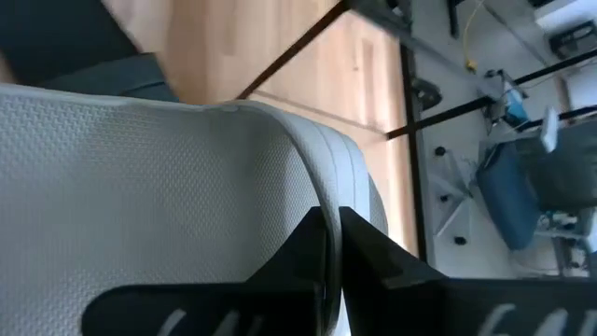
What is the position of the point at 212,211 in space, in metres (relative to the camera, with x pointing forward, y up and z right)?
(0.151, -0.021, -0.046)

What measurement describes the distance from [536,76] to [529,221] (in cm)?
240.0

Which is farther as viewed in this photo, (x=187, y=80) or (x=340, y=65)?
(x=340, y=65)

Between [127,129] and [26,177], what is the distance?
43mm

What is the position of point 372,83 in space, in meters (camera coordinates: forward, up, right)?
(0.471, 0.132, 0.106)

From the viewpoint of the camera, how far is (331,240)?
0.087 meters

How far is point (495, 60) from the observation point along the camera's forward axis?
334.1 cm

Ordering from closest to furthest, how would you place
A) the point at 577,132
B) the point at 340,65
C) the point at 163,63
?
the point at 163,63, the point at 340,65, the point at 577,132

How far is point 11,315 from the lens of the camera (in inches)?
4.60

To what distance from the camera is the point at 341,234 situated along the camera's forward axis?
0.285 feet

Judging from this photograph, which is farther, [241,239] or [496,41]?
[496,41]

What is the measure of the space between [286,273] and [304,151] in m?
0.046

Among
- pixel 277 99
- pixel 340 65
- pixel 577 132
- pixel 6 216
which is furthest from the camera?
pixel 577 132

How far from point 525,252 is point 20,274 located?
11.186 ft

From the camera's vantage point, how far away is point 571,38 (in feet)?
14.154

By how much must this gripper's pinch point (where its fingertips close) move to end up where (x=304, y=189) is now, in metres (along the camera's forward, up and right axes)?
(0.042, 0.008, -0.010)

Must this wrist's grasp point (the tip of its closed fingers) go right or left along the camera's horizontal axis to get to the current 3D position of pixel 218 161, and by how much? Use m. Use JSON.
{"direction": "left", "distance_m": 0.054}

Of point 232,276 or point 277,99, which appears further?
point 277,99

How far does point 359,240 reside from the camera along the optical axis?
0.078 meters

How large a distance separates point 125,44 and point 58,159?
0.495 ft

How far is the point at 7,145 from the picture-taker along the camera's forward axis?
0.122 meters

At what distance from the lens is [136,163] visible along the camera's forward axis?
0.144 m

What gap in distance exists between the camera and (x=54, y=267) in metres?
0.127

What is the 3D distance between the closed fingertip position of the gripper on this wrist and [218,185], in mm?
69

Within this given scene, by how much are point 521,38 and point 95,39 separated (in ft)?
16.616

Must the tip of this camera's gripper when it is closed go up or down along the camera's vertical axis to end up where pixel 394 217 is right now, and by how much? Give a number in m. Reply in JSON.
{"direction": "down", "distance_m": 0.049}

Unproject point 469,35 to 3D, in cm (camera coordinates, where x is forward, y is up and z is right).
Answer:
(305.7, 134.7, 167.9)
